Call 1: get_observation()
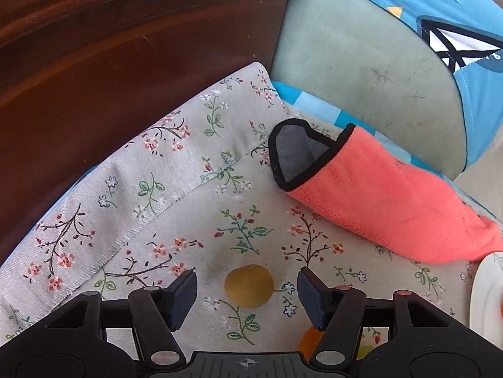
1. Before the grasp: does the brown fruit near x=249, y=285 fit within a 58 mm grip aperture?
Yep
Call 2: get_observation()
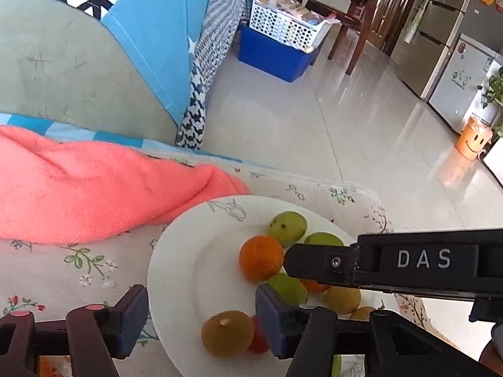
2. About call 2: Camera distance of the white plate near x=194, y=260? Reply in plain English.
Maybe 247 mm.
